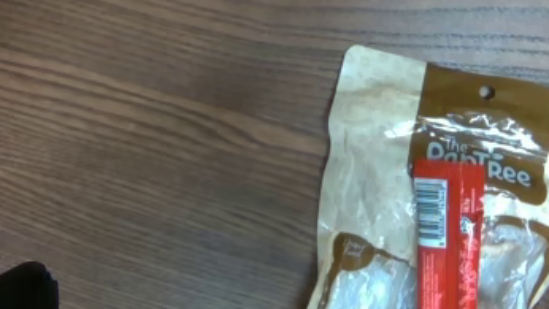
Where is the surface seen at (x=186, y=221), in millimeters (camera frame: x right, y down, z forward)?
(-49, 37, 303)

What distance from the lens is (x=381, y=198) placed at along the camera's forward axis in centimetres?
26.1

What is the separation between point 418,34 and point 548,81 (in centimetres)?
7.4

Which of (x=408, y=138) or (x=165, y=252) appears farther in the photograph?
(x=165, y=252)

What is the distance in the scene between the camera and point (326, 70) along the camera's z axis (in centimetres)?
27.8

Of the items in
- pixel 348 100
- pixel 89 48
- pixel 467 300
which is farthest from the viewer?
pixel 89 48

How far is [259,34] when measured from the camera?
281 mm

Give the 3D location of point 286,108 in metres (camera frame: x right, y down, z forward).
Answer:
(0.007, -0.026, 0.284)

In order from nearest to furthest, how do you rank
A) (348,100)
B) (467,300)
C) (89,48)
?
(467,300), (348,100), (89,48)

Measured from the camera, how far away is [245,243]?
11.79 inches

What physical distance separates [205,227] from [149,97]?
80 millimetres

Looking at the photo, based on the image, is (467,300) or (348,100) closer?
(467,300)

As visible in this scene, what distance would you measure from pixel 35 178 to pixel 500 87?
26.6 cm

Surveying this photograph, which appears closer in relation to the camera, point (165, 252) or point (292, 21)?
point (292, 21)

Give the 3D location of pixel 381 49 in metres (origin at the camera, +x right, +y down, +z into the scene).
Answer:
(0.058, -0.057, 0.272)

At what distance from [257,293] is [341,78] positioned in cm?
13.1

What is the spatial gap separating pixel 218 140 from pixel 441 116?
0.402 ft

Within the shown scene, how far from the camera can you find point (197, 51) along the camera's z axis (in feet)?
0.942

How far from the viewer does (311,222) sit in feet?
0.957

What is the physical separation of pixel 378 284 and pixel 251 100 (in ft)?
0.397

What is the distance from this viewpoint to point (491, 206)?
0.245m

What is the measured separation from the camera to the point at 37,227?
12.50 inches

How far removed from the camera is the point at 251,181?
0.294 metres
